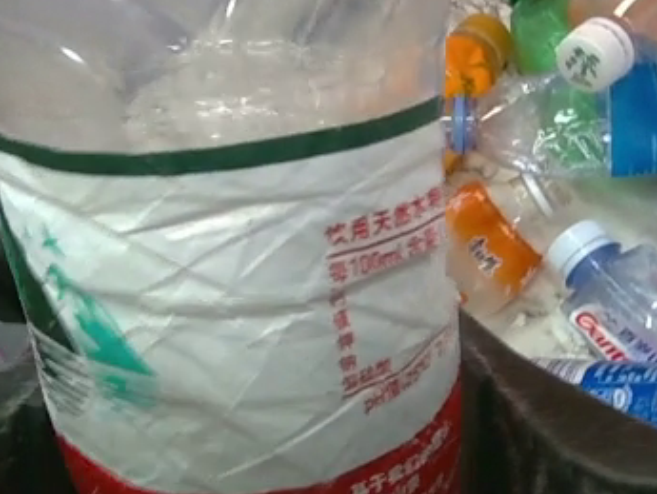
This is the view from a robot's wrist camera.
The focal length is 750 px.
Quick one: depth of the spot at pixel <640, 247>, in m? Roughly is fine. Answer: 0.35 m
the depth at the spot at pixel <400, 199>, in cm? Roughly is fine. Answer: 8 cm
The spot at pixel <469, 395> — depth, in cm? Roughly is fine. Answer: 10 cm
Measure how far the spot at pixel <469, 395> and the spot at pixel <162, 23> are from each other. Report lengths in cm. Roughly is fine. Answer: 6 cm
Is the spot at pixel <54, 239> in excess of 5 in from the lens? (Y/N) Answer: N
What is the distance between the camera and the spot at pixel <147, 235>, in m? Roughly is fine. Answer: 0.07 m
